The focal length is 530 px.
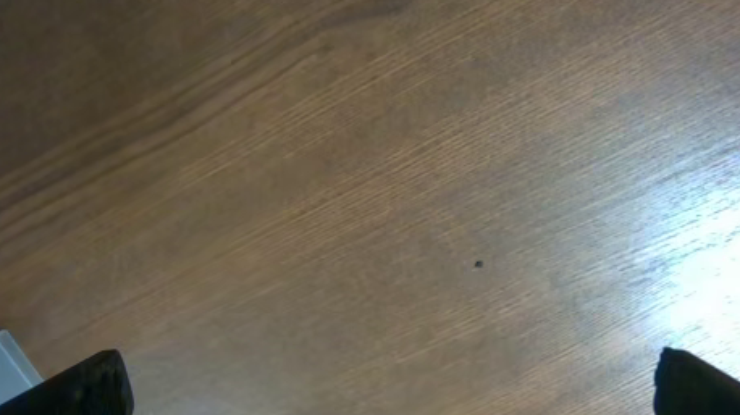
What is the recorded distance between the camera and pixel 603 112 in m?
0.280

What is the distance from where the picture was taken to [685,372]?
82 mm

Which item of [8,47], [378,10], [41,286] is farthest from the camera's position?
[41,286]

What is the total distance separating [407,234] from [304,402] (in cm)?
12.8

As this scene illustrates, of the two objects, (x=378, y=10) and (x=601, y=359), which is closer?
(x=378, y=10)

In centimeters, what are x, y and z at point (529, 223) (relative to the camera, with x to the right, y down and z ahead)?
(9.1, 0.9, 29.7)

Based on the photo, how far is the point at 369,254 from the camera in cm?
30.9

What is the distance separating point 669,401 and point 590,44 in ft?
0.761

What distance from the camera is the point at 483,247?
30.2cm

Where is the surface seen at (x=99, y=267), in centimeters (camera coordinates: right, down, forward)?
(-16.6, 3.7, 32.6)

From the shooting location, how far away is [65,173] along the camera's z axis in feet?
1.033

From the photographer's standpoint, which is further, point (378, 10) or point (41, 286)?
point (41, 286)

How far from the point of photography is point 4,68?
0.999ft

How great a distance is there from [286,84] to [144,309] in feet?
0.544

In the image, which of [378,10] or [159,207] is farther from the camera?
[159,207]

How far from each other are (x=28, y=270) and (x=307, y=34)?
0.749 ft

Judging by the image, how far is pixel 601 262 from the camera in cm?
29.8

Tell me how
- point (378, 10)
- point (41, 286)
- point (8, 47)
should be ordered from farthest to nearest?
point (41, 286) → point (8, 47) → point (378, 10)

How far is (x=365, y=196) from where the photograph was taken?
302 millimetres

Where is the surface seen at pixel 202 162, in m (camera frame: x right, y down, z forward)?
(-0.097, -0.026, 0.306)

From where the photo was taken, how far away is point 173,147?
0.306 m

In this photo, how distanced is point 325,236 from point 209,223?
0.070 meters

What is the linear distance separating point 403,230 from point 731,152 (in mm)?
185
